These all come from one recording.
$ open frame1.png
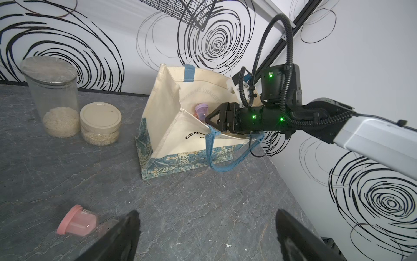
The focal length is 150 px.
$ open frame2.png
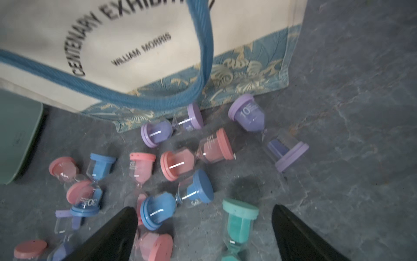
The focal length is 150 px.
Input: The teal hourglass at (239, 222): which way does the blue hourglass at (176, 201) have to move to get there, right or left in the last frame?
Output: right
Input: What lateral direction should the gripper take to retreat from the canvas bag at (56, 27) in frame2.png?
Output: right
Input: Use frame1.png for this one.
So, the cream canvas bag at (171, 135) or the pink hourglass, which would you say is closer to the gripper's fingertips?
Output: the cream canvas bag
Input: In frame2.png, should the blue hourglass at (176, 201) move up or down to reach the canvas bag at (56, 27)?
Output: up
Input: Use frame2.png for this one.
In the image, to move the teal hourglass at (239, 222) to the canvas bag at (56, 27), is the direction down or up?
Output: up
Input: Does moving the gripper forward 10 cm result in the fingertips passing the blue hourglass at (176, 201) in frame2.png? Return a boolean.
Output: true
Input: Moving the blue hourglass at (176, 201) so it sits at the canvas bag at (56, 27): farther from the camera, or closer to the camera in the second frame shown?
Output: closer
